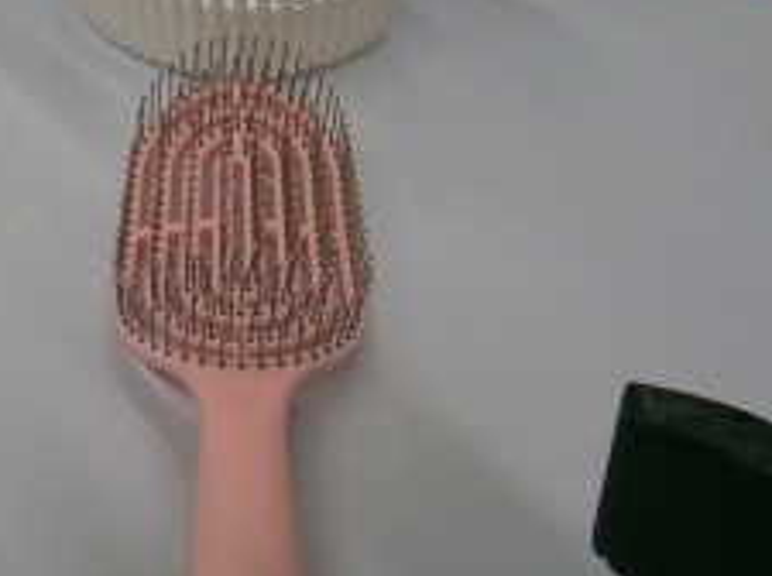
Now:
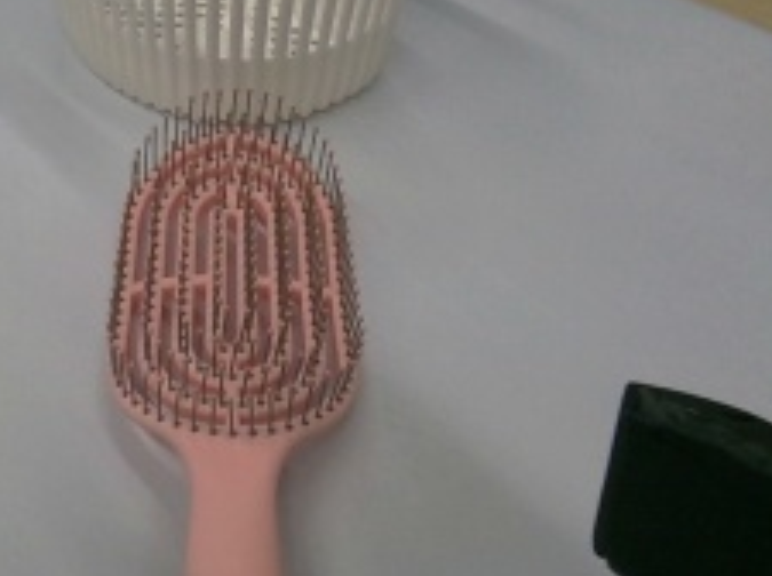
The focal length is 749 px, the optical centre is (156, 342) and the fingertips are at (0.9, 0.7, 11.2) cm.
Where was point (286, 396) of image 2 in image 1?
[295, 332]
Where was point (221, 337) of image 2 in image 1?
[228, 277]
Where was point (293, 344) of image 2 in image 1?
[300, 284]
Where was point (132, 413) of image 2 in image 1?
[138, 349]
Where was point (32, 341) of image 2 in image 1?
[37, 286]
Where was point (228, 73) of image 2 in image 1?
[232, 22]
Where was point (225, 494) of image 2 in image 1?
[235, 430]
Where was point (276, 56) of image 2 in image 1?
[280, 9]
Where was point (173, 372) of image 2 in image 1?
[180, 310]
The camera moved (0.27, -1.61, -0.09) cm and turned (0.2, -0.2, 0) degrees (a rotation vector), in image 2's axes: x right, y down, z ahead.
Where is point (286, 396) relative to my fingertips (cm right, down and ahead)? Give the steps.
Match in image 1: (295, 332)
Lens distortion: small
With the camera's turn undone = (295, 332) rotated by (-0.2, 0.2, 0) degrees = (298, 335)
Shift in y = 335 - 396 = -61 px
Pixels from centre = 335 - 342 = -7 px
Depth = (focal length * move down - pixels from centre * move ahead) / shift = (749 * (-1.61) - (-7) * (-0.09)) / (-61) = (-1205.89 - 0.63) / (-61) = -1206.52 / (-61) = 19.8 cm
Right of the camera = (x - centre x) * depth / focal length = (286 - 156) * 19.8 / 749 = 3.4 cm
Down from the camera = (y - centre y) * depth / focal length = (396 - 342) * 19.8 / 749 = 1.4 cm
From the fingertips = (right, down, depth) - fingertips = (3.4, 1.4, 19.8) - (0.9, 0.7, 11.2) = (2.5, 0.7, 8.6) cm
If I closed now, would that point be between the fingertips? no
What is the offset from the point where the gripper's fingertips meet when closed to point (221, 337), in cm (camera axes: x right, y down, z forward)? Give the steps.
Match in image 1: (228, 277)
Lens distortion: small
With the camera's turn undone = (228, 277) rotated by (-0.2, 0.2, 0) degrees = (231, 280)
Shift in y = 280 - 337 = -57 px
Pixels from centre = 280 - 342 = -62 px
Depth = (focal length * move down - pixels from centre * move ahead) / shift = (749 * (-1.61) - (-62) * (-0.09)) / (-57) = (-1205.89 - 5.58) / (-57) = -1211.47 / (-57) = 21.3 cm
Right of the camera = (x - centre x) * depth / focal length = (221 - 156) * 21.3 / 749 = 1.8 cm
Down from the camera = (y - centre y) * depth / focal length = (337 - 342) * 21.3 / 749 = -0.1 cm
From the fingertips = (right, down, depth) - fingertips = (1.8, -0.1, 21.3) - (0.9, 0.7, 11.2) = (0.9, -0.8, 10.1) cm
If I closed now, would that point be between the fingertips? no
